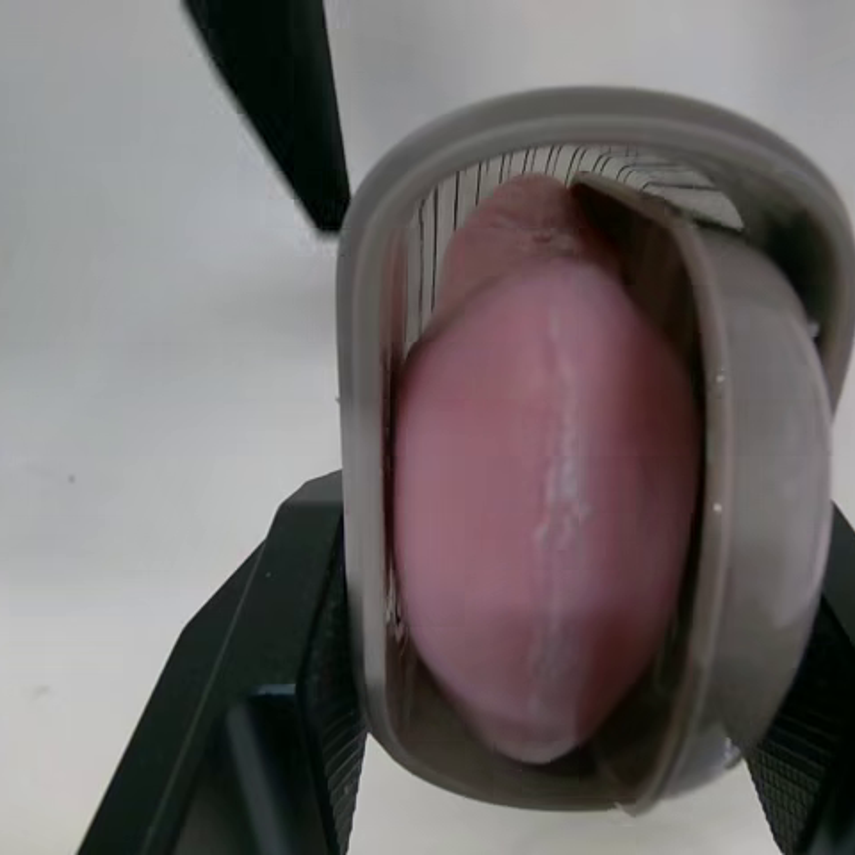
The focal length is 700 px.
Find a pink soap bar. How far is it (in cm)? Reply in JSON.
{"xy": [547, 517], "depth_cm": 5.5}
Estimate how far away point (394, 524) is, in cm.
6.2
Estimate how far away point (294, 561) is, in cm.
6.5
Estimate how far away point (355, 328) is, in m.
0.061
